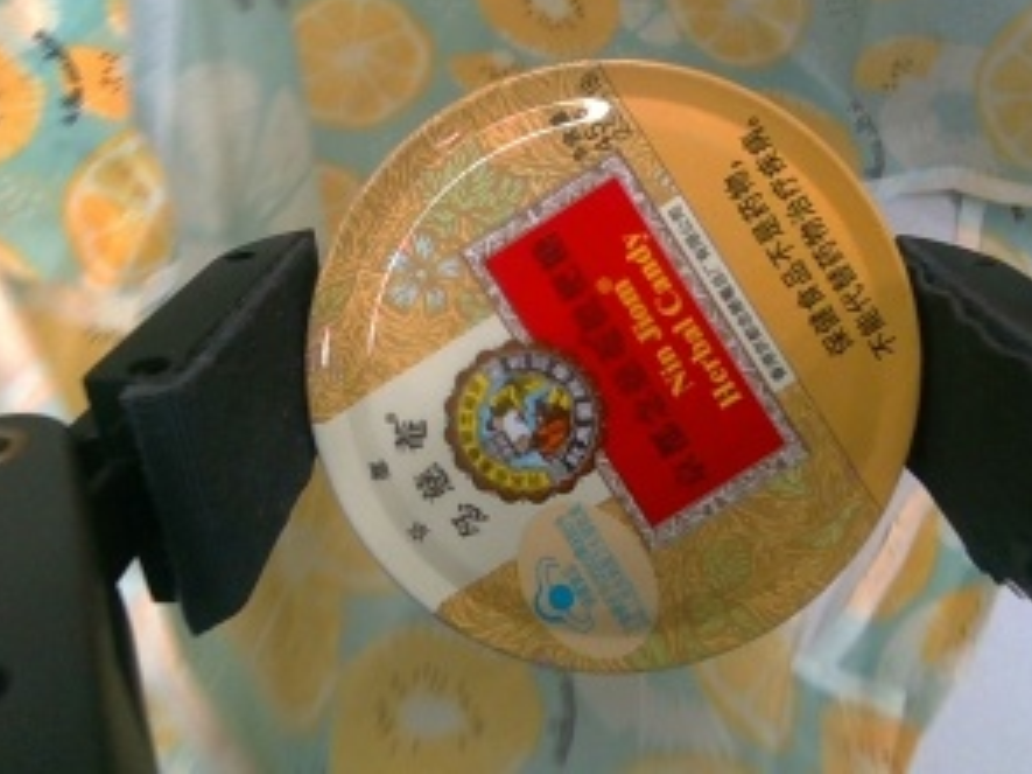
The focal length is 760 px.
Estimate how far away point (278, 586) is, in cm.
17.9
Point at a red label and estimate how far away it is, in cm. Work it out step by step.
Position in the image: (589, 278)
Endpoints: (549, 217), (719, 487)
Size in pixels = √((719 - 549)² + (487 - 217)²) = 319 px
Actual size ≈ 3.3 cm
Depth = focal length × actual size / size in pixels = 760 × 3.3 / 319 = 7.9 cm
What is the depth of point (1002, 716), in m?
0.203
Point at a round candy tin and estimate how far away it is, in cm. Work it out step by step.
Position in the image: (613, 365)
Endpoints: (309, 367), (918, 367)
Size in pixels = 918 - 309 = 609 px
Actual size ≈ 6.4 cm
Depth = focal length × actual size / size in pixels = 760 × 6.4 / 609 = 8.0 cm
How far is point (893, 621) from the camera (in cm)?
20.2
